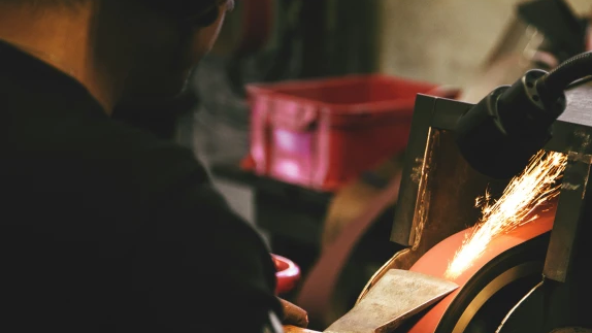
In terms of distance to the camera, between the red plastic crate and the pink grinding wheel @ (440, 308) the larger belongs to the red plastic crate.
The longest side of the red plastic crate is approximately 0.49 meters.
From where the picture was taken, the grinding wheel @ (469, 299) is about 1.44 meters away.
